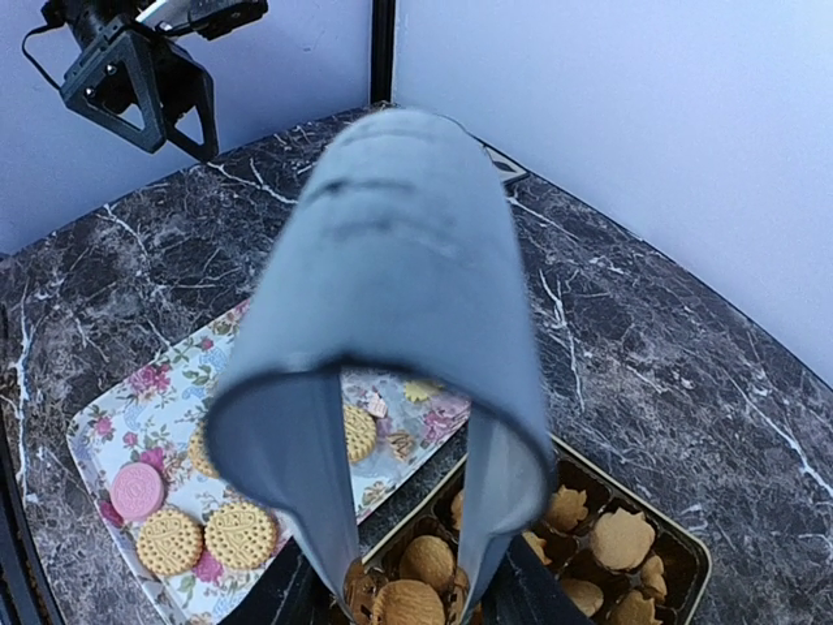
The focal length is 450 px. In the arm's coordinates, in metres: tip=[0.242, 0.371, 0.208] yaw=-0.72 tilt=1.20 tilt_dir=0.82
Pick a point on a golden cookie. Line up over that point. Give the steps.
Golden cookie: pixel (169, 547)
Going straight down, the gripper lands at: (380, 612)
Error right in the picture ≈ -0.141 m
Error up in the picture ≈ 0.024 m
Picture right, in the arm's axes = (cos(yaw), sin(yaw)) = (cos(-0.72), sin(-0.72)) = (0.752, -0.659)
Picture up, in the arm's axes = (-sin(yaw), cos(yaw)) = (0.659, 0.752)
Move = error right × picture right + error up × picture up = -0.141 × (0.752, -0.659) + 0.024 × (0.659, 0.752) = (-0.090, 0.111) m
Goal = tip + move = (0.242, 0.371) + (-0.090, 0.111) = (0.152, 0.482) m
Length of the move = √((-0.090)² + 0.111²) = 0.143 m
Lined up before the move (within 0.02 m)? 0.143 ≥ 0.02, so no
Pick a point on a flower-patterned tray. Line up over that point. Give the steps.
Flower-patterned tray: pixel (143, 422)
Going straight down, the gripper lands at: (380, 612)
Error right in the picture ≈ -0.195 m
Error up in the picture ≈ 0.120 m
Picture right, in the arm's axes = (cos(yaw), sin(yaw)) = (cos(-0.72), sin(-0.72)) = (0.752, -0.659)
Picture up, in the arm's axes = (-sin(yaw), cos(yaw)) = (0.659, 0.752)
Move = error right × picture right + error up × picture up = -0.195 × (0.752, -0.659) + 0.120 × (0.659, 0.752) = (-0.068, 0.219) m
Goal = tip + move = (0.242, 0.371) + (-0.068, 0.219) = (0.174, 0.590) m
Length of the move = √((-0.068)² + 0.219²) = 0.229 m
Lined up before the move (within 0.02 m)? 0.229 ≥ 0.02, so no
